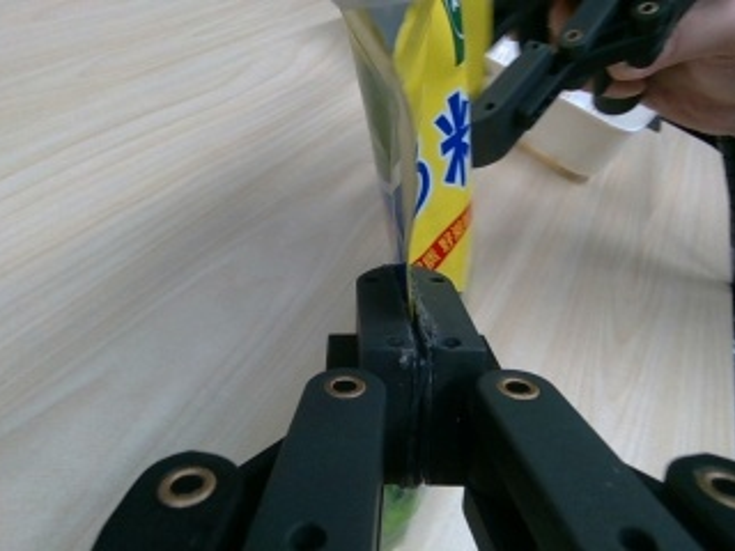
Q1. what depth is the point at x=674, y=95 at
In millimeters, please.
A1. 260 mm

Q2. Depth of the point at x=173, y=363 from the viewer in millimeters?
A2. 197 mm

Q3. Camera distance of the point at x=166, y=53 in millimeters?
A3. 338 mm

Q4. Determine whether the point at x=244, y=102 is positioned farther from the camera than the point at x=12, y=297.
A4. Yes

Q5. Depth of the point at x=320, y=274 from the viewer in millimeters?
A5. 250 mm

Q6. please estimate depth for the point at x=697, y=58
In millimeters, please.
A6. 229 mm

Q7. distance from the point at x=674, y=95 to the point at x=12, y=297 in millimeters?
A7. 324 mm

